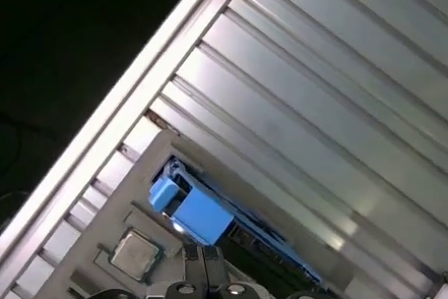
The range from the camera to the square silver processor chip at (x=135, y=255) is 34.4cm.
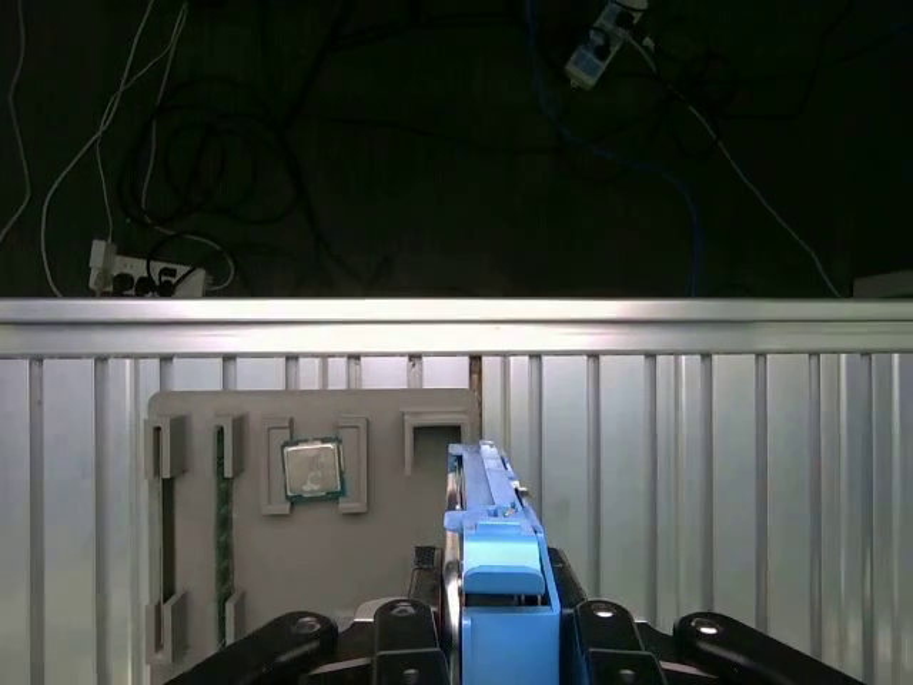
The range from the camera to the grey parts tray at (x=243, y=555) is 35.5cm.
